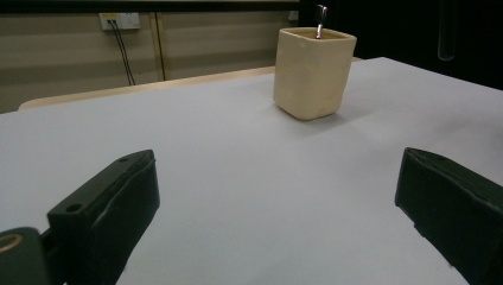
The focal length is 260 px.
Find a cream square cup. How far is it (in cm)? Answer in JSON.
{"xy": [313, 61], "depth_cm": 30.7}
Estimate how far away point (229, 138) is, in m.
0.314
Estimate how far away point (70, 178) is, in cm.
24.1
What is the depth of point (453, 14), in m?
0.265
